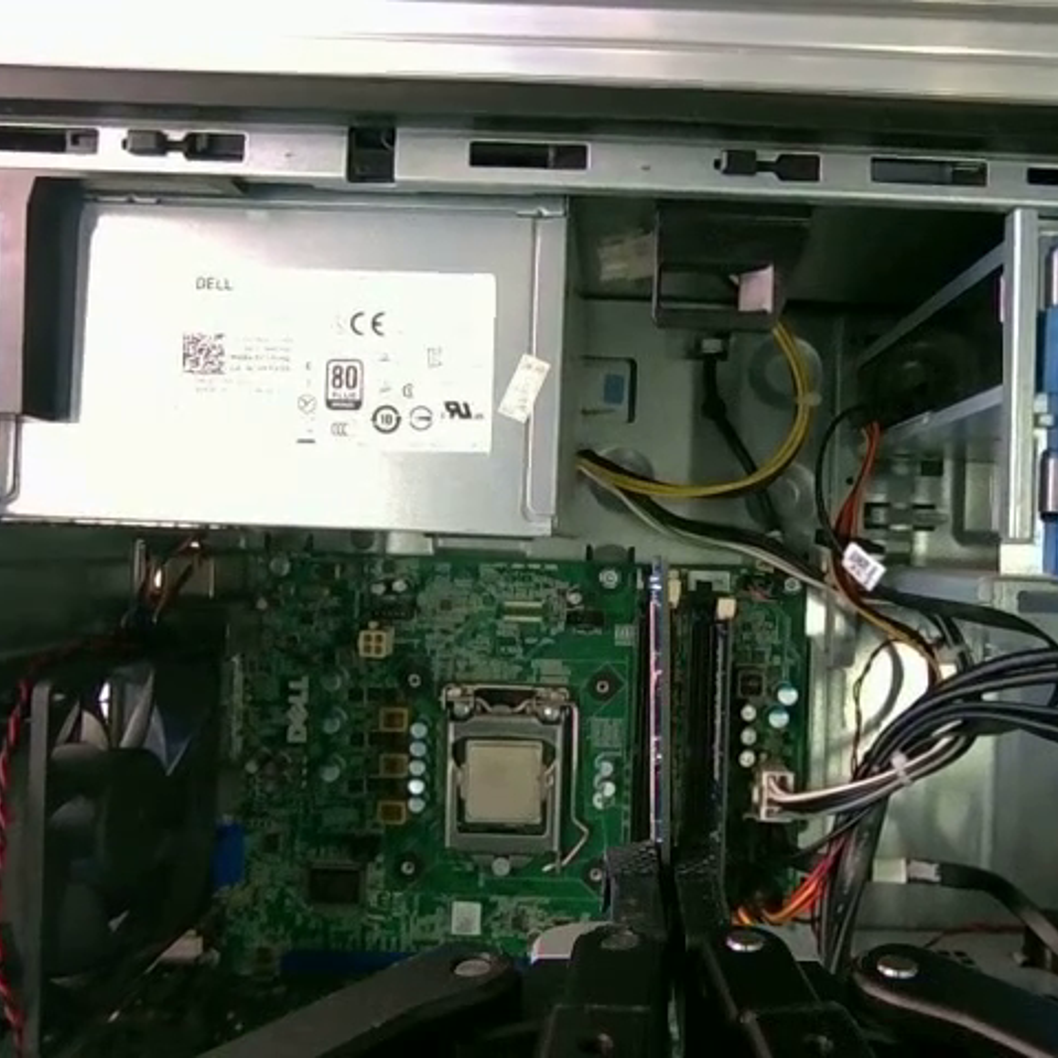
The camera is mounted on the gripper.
Q: The green board at (342, 754) from the large white label at (314, 358), distance? Answer in a sentence.
A: Measured in 3D, the distance from the green board at (342, 754) to the large white label at (314, 358) is 19.3 cm.
Q: Could you tell me the width of the large white label at (314, 358)? Tell me briefly.
A: The large white label at (314, 358) measures 4.1 cm across.
Q: Which sits closer to the camera, the green board at (342, 754) or the large white label at (314, 358), in this frame? Answer in a sentence.
A: The nearer to the camera, of the green board at (342, 754) and the large white label at (314, 358), is the large white label.
